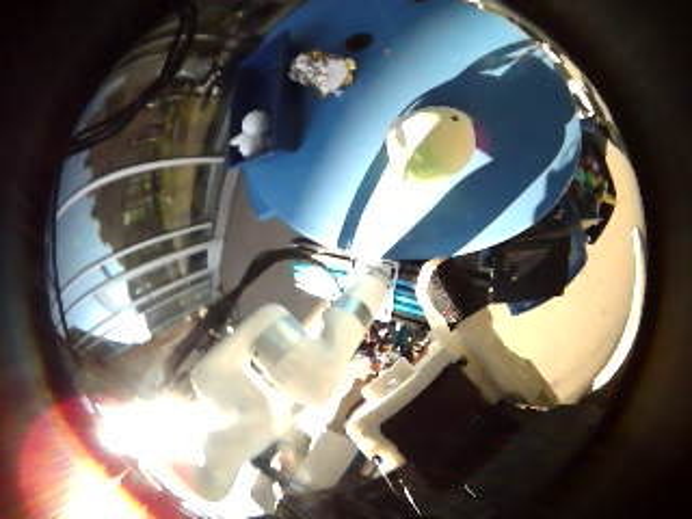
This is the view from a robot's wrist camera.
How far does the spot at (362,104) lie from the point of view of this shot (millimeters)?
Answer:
About 263 millimeters.
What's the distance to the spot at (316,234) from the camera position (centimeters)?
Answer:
Somewhere near 43.2 centimeters.
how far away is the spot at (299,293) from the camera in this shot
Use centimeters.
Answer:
Roughly 177.2 centimeters.
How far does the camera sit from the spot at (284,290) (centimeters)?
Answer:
Depth: 191.0 centimeters.
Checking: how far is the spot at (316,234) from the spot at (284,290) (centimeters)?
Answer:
Looks like 169.1 centimeters.
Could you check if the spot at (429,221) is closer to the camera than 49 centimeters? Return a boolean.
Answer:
true
